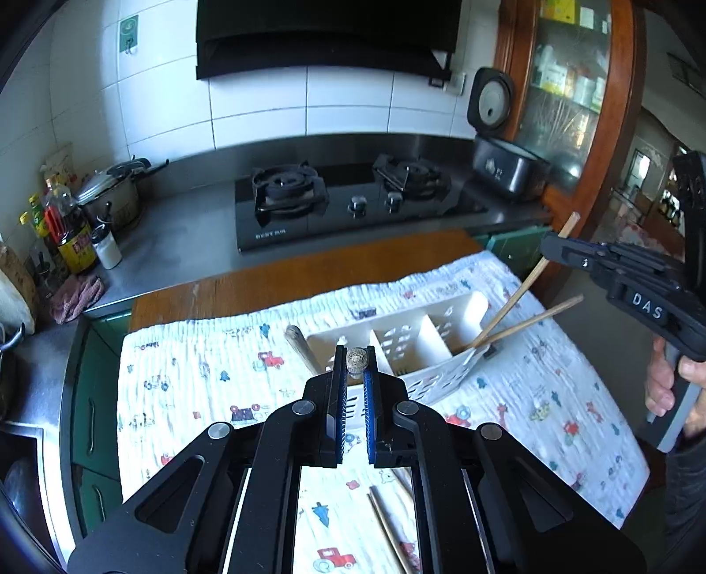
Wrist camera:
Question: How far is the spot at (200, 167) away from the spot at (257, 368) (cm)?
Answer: 77.6 cm

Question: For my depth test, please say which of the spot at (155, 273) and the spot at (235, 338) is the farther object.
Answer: the spot at (155, 273)

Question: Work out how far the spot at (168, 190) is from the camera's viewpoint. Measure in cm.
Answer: 75.4 cm

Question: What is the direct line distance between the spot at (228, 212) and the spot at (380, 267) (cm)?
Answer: 45.9 cm

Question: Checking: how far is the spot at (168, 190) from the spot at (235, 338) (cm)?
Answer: 73.3 cm

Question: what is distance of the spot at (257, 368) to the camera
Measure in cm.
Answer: 35.7 cm

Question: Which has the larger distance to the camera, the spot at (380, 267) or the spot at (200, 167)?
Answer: the spot at (200, 167)

